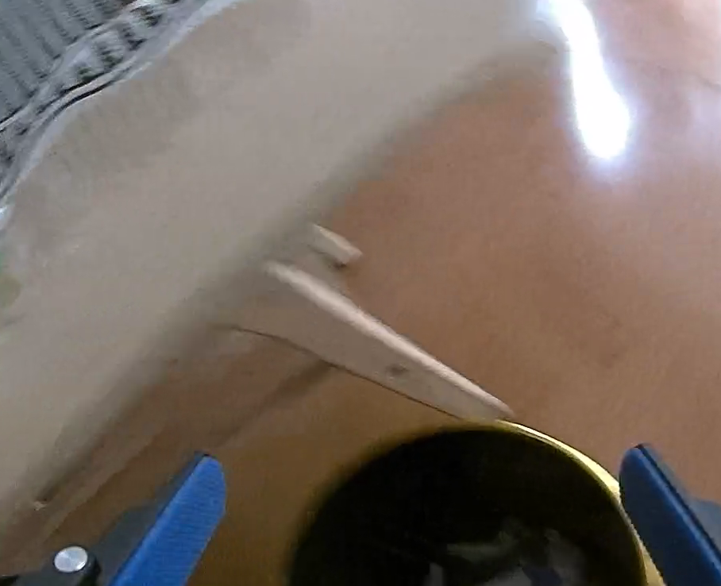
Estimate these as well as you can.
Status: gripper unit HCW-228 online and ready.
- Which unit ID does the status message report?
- HCW-228
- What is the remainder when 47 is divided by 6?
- 5
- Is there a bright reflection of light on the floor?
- Yes, there is.
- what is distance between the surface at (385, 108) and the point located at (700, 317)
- 0.528 m
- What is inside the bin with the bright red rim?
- The rim is yellow, not red; some pale, crumpled-looking stuff is inside.
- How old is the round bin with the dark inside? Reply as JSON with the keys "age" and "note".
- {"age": null, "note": "can't tell from a photo"}
